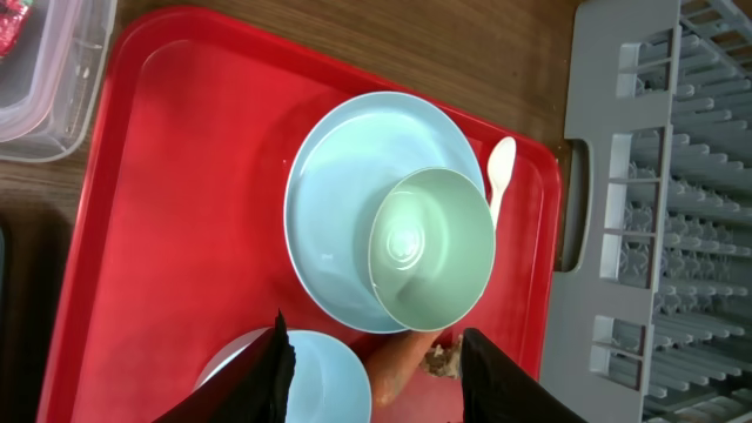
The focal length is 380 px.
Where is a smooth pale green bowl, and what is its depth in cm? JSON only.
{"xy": [431, 246], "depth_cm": 33.4}
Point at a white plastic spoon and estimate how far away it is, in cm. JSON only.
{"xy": [505, 150], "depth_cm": 36.4}
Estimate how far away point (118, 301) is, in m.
0.22
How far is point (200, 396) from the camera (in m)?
0.06
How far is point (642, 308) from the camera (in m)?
0.35
